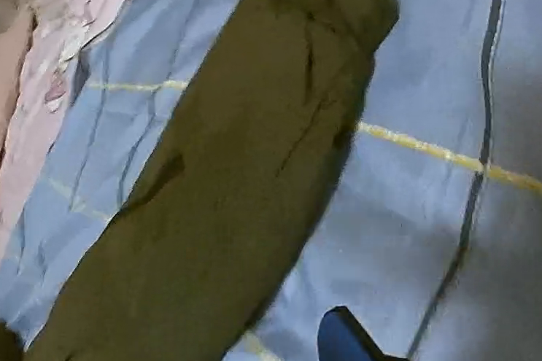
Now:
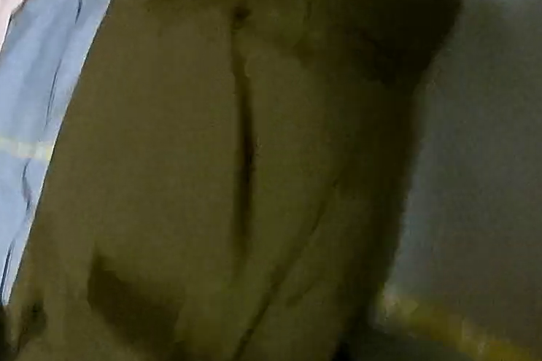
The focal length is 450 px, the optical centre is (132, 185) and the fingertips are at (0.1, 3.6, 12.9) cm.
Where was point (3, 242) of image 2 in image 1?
[118, 149]
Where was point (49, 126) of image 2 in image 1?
[174, 71]
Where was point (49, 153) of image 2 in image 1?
[184, 83]
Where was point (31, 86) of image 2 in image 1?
[149, 48]
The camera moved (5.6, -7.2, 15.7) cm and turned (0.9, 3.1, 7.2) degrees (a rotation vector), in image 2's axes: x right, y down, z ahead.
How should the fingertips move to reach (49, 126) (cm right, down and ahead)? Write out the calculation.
In image 1: (174, 71)
Lens distortion: small
With the camera's turn undone = (174, 71) rotated by (-0.9, -3.1, -7.2) degrees = (135, 76)
Disparity in x = 135 − 49 = 86 px
Pixels from centre = 135 − 132 = 3 px
Depth = (focal length × move right − pixels from centre × move ahead) ÷ disparity = (450 × 5.6 − 3 × 15.7) ÷ 86 = (2520 − 47.1) ÷ 86 = 2472.9 ÷ 86 = 28.8 cm
Right of the camera = (x − centre x) × depth ÷ focal length = (49 − 132) × 28.8 ÷ 450 = -5.3 cm
Down from the camera = (y − centre y) × depth ÷ focal length = (126 − 185) × 28.8 ÷ 450 = -3.8 cm
Offset = (right, down, depth) − fingertips = (-5.3, -3.8, 28.8) − (0.1, 3.6, 12.9) = (-5.4, -7.4, 15.9) cm
If I closed now, would that point be between the fingertips? no
